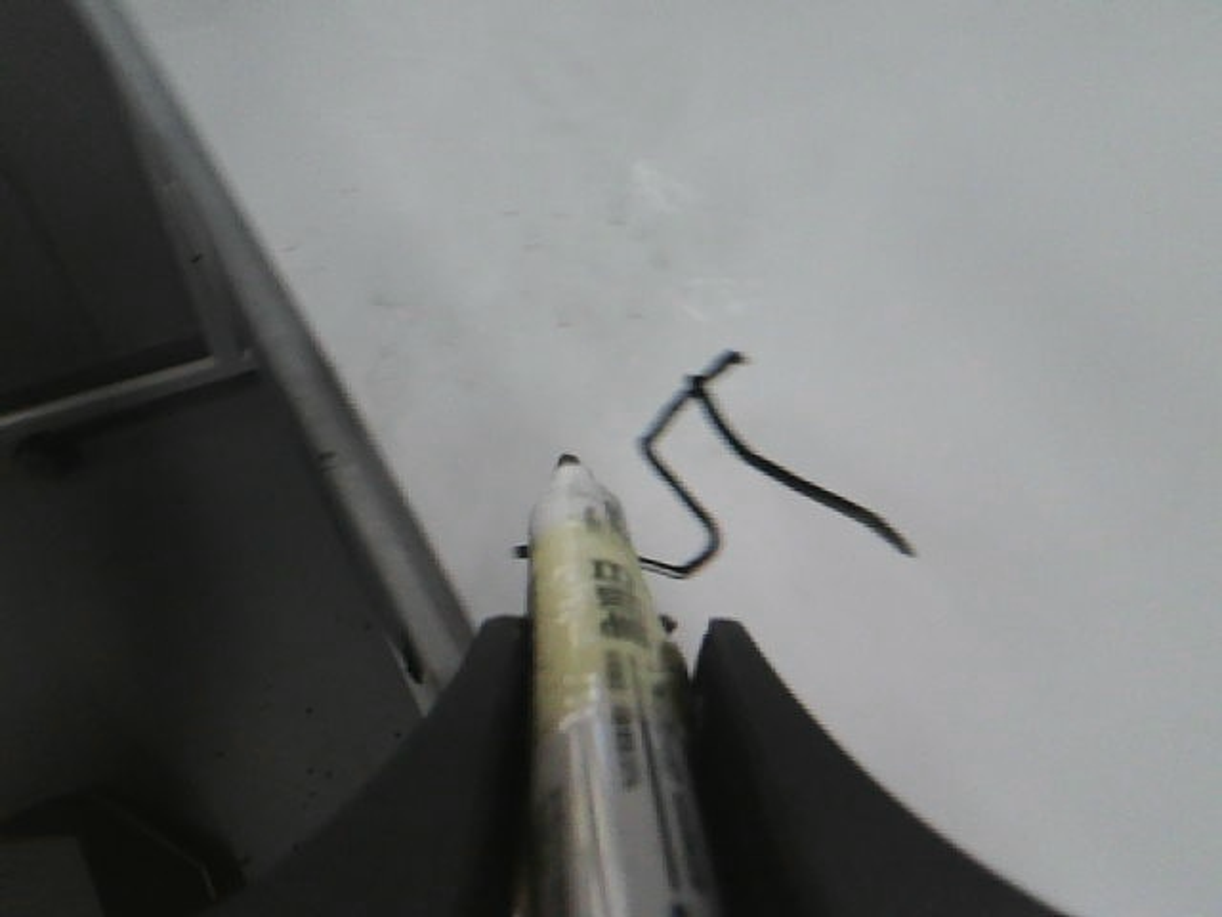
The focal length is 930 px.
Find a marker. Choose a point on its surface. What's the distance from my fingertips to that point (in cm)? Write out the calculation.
Where the fingertips would meet: at (624, 692), depth ≈ 11.7 cm
Marker: at (617, 830), depth ≈ 7.5 cm
Ahead = object depth − fingertip depth = 7.5 − 11.7 = -4.2 cm
Right of the fingertips ≈ -0.1 cm
Down from the fingertips ≈ -0.1 cm
Total distance = √(ahead² + right² + down²) = √((-4.2)² + (-0.1)² + (-0.1)²) = 4.2 cm
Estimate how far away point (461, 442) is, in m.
0.255
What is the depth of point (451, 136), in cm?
30.9
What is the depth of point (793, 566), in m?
0.233
